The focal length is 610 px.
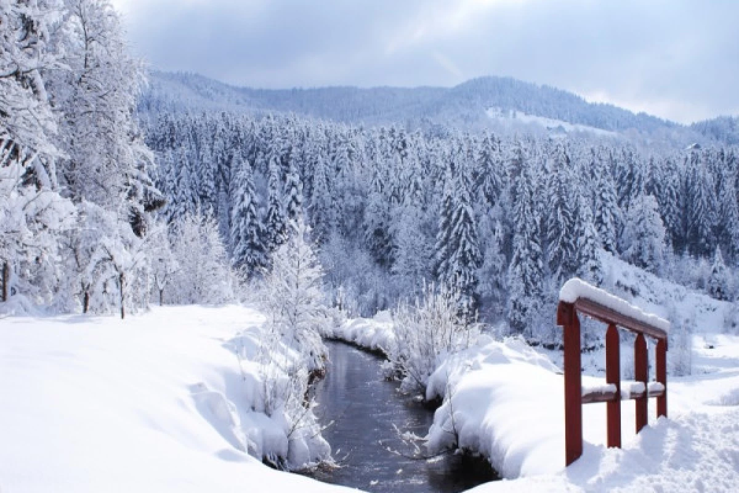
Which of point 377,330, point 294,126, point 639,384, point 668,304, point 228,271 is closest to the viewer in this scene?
point 639,384

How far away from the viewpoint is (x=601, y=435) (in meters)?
6.66

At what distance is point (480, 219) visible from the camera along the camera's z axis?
153ft

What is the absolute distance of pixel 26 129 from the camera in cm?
957

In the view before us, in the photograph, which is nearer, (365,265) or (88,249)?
(88,249)

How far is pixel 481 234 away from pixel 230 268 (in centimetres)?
1881

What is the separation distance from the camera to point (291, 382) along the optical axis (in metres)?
10.3

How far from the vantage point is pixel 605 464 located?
15.2ft

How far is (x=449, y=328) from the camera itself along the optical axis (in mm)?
16203

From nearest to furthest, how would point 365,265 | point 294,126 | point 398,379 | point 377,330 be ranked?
point 398,379, point 377,330, point 365,265, point 294,126

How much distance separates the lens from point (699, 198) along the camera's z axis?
218ft

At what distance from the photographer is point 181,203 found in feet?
199

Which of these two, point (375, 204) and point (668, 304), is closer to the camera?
point (668, 304)

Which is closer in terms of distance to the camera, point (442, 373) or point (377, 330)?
point (442, 373)

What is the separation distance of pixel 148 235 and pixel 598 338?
3099 centimetres

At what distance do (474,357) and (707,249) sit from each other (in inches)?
2398

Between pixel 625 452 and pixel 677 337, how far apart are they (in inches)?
1397

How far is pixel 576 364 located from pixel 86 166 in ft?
50.0

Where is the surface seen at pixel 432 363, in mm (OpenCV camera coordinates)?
(1685, 3163, 16516)

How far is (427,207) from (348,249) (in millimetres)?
10588

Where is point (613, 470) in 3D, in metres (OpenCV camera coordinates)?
(1.79, 1.64, 4.49)

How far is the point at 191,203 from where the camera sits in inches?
2425

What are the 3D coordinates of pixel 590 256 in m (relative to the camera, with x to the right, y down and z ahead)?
(14.70, 0.63, 40.69)
